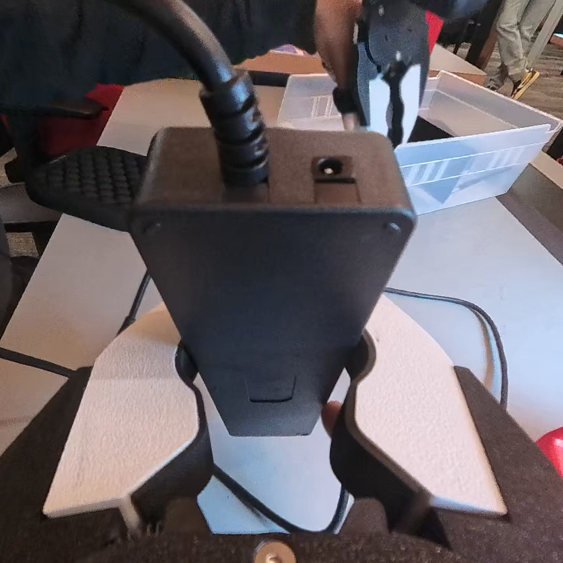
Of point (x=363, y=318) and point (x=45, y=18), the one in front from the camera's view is point (x=363, y=318).
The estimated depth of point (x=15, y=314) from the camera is 28 centimetres.
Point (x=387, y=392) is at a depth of 8 centimetres.
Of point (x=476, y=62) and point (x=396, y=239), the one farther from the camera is point (x=476, y=62).
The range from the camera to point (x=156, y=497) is 6 centimetres.
